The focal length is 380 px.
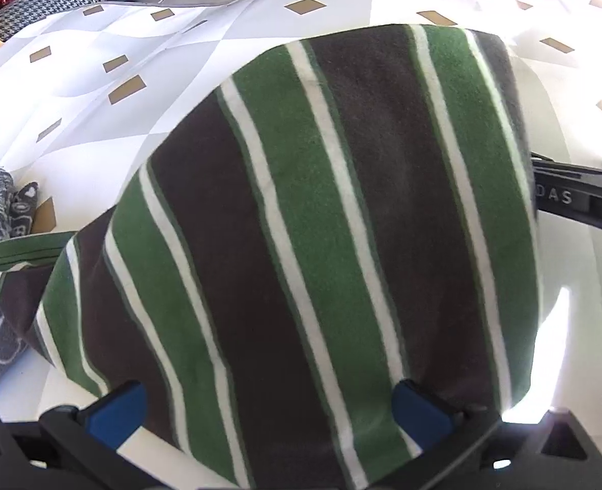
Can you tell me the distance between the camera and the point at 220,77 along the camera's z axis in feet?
1.165

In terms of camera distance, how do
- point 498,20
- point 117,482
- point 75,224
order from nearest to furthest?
point 117,482 → point 75,224 → point 498,20

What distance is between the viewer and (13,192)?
284mm

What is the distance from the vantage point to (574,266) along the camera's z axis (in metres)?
0.194

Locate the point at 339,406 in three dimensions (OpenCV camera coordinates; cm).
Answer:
(1.7, 6.8, 15.0)

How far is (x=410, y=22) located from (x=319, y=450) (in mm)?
466

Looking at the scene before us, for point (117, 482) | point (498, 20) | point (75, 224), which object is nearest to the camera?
point (117, 482)

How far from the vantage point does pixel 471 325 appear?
148 millimetres

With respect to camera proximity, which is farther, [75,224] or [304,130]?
[75,224]

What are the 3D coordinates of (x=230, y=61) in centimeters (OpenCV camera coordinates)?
(-7.2, -20.2, 37.5)

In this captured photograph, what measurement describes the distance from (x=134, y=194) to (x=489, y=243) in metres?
0.153

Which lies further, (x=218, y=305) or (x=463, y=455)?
(x=218, y=305)

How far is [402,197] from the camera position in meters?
0.144

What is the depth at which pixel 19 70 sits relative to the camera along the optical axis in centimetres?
49.5

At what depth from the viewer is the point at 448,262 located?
0.483 ft

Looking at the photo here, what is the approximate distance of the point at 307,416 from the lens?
0.495 feet

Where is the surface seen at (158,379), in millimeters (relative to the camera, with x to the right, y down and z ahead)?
(-70, 65, 169)

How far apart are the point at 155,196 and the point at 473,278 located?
0.137m

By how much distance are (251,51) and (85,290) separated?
1.065 feet

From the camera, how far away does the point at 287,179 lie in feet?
0.465

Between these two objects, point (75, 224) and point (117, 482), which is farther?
point (75, 224)

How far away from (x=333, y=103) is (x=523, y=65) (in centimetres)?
31.6

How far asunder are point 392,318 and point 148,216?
0.365 ft
